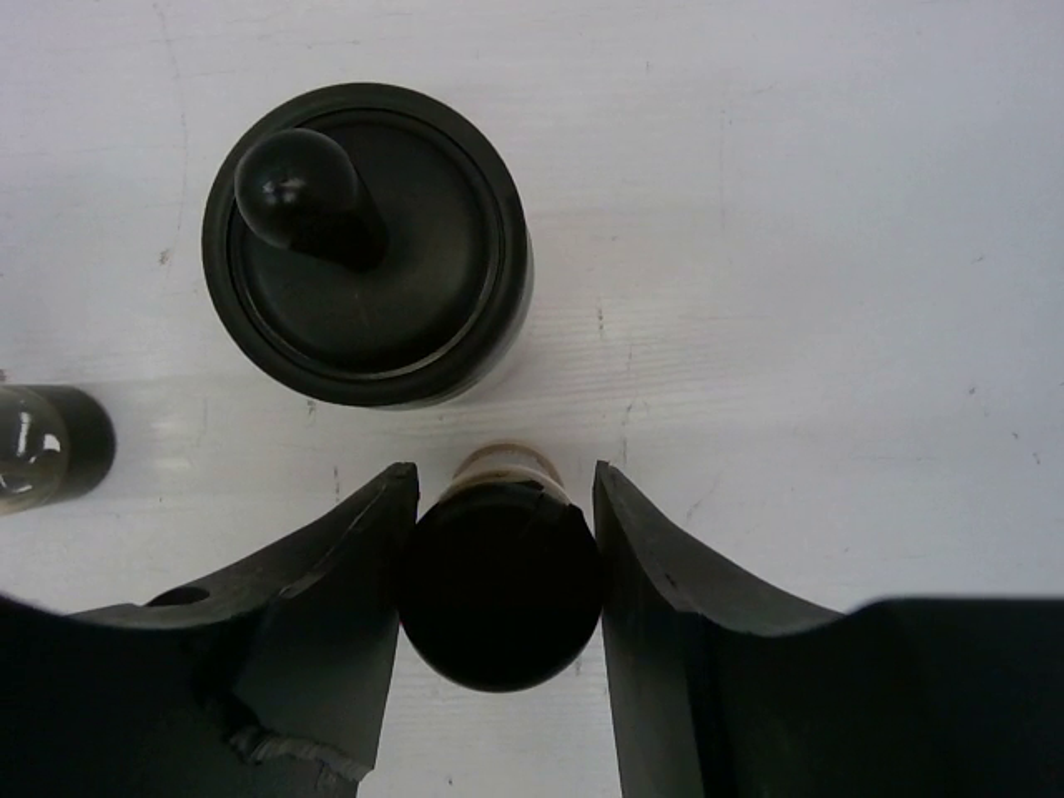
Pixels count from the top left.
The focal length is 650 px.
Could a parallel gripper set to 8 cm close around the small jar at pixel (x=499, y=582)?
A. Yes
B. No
A
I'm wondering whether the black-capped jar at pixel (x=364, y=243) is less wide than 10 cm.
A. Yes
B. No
A
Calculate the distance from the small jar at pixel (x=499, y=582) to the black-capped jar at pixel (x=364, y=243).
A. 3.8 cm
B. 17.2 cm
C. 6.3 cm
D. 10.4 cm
C
